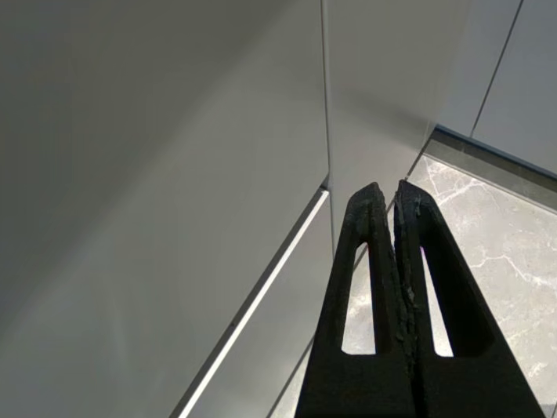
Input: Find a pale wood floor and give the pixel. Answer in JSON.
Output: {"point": null}
Input: Where in the image do you see the marble floor, and how far from the camera (in m)? Answer in JSON.
Output: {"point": [544, 262], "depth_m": 0.859}
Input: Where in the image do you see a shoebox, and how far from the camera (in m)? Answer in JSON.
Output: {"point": null, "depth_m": null}
